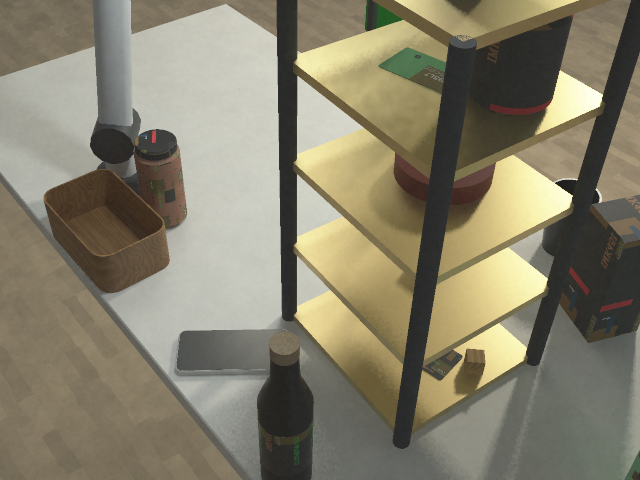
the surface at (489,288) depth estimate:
966 mm
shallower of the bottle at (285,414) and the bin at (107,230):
the bottle
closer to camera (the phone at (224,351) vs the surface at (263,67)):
the phone at (224,351)
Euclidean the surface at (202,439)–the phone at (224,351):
1056 mm
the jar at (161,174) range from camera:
1172 mm
